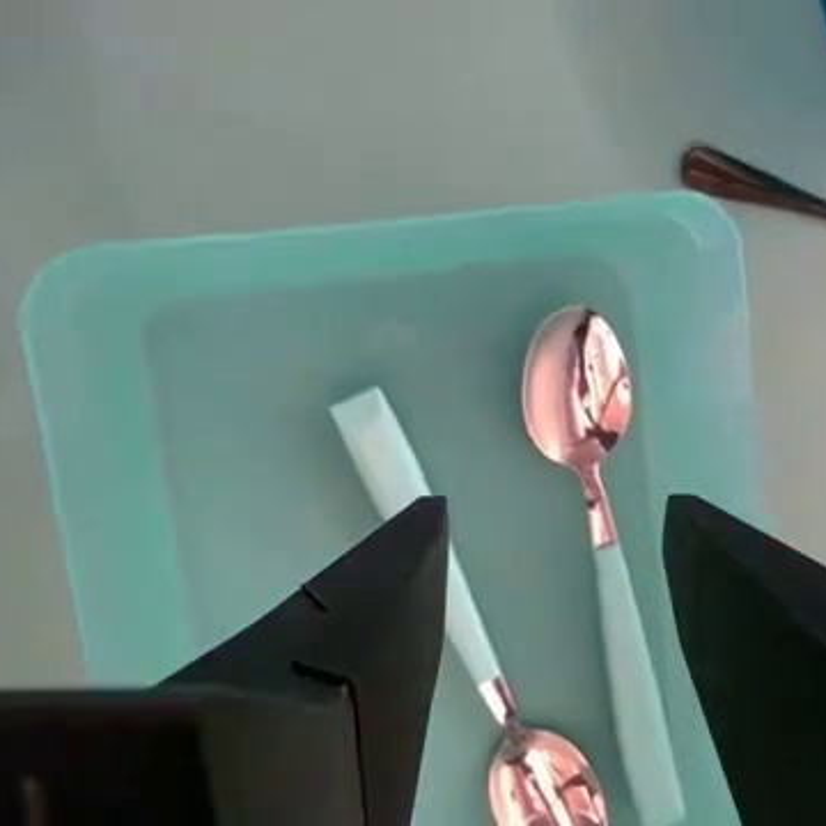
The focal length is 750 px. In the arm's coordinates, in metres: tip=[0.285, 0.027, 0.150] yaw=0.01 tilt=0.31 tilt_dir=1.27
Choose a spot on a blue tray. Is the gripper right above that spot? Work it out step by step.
Blue tray: pixel (203, 340)
Going straight down, the gripper lands at: (491, 437)
Gap right in the picture: about -0.097 m
Gap up in the picture: about 0.034 m
Picture right, in the arm's axes = (cos(yaw), sin(yaw)) = (cos(0.01), sin(0.01)) = (1.000, 0.010)
Picture up, in the arm's axes = (-sin(yaw), cos(yaw)) = (-0.010, 1.000)
Move = gap right * picture right + gap up * picture up = -0.097 * (1.000, 0.010) + 0.034 * (-0.010, 1.000) = (-0.097, 0.033) m
Target = tip + move = (0.285, 0.027) + (-0.097, 0.033) = (0.188, 0.060) m
Length of the move = sqrt((-0.097)^2 + 0.033^2) = 0.102 m
Lined up (within 0.02 m)? 0.102 >= 0.02, so no
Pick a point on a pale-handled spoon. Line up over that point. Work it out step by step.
Pale-handled spoon: pixel (544, 792)
Going straight down, the gripper lands at: (491, 437)
Gap right in the picture: about 0.017 m
Gap up in the picture: about -0.121 m
Picture right, in the arm's axes = (cos(yaw), sin(yaw)) = (cos(0.01), sin(0.01)) = (1.000, 0.010)
Picture up, in the arm's axes = (-sin(yaw), cos(yaw)) = (-0.010, 1.000)
Move = gap right * picture right + gap up * picture up = 0.017 * (1.000, 0.010) + (-0.121) * (-0.010, 1.000) = (0.018, -0.121) m
Target = tip + move = (0.285, 0.027) + (0.018, -0.121) = (0.303, -0.094) m
Length of the move = sqrt(0.018^2 + (-0.121)^2) = 0.122 m
Lined up before the move (within 0.02 m)? 0.122 >= 0.02, so no
